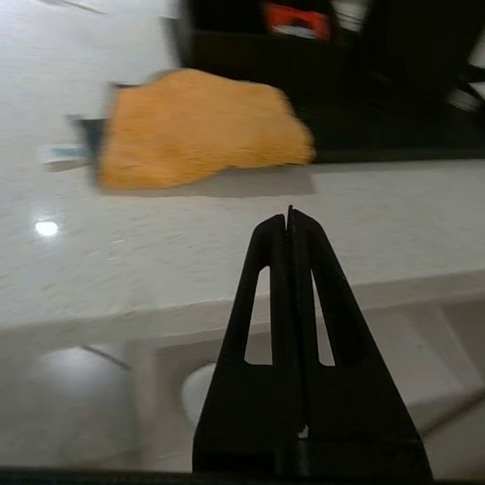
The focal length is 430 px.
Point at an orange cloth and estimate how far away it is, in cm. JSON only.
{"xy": [197, 123], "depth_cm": 34.8}
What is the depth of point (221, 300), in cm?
29.1
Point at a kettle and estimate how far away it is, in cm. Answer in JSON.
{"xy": [419, 36], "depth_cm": 41.4}
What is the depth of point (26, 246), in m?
0.291
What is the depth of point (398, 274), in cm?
32.8
